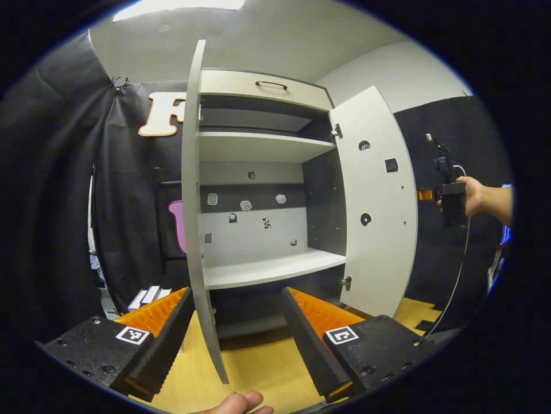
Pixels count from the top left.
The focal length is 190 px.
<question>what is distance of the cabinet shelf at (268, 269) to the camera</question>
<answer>About 537 millimetres.</answer>
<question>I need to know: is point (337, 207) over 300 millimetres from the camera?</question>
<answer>yes</answer>
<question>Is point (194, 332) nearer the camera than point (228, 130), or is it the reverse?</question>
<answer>Going with point (194, 332).</answer>
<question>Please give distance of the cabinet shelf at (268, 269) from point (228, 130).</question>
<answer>approx 638 millimetres</answer>
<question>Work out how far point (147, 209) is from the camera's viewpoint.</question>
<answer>Around 608 millimetres.</answer>
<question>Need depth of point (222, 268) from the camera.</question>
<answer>That's 557 millimetres.</answer>
